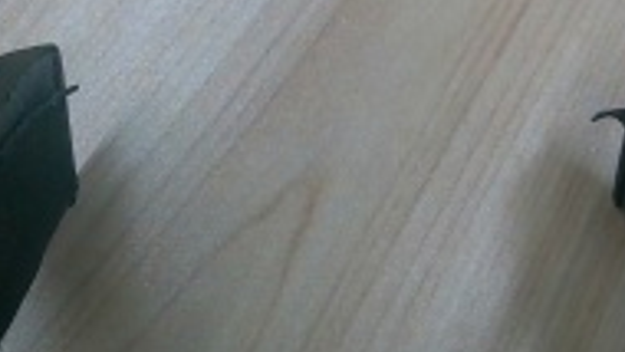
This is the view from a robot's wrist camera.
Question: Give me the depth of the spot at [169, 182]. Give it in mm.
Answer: approximately 104mm

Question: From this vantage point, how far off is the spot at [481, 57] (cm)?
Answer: approximately 11.2cm

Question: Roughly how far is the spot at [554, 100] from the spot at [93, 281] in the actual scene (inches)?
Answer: approximately 2.9in

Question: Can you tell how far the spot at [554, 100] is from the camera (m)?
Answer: approximately 0.110m

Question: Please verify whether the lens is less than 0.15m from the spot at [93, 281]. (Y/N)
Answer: Y

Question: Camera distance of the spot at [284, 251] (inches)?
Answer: approximately 4.0in

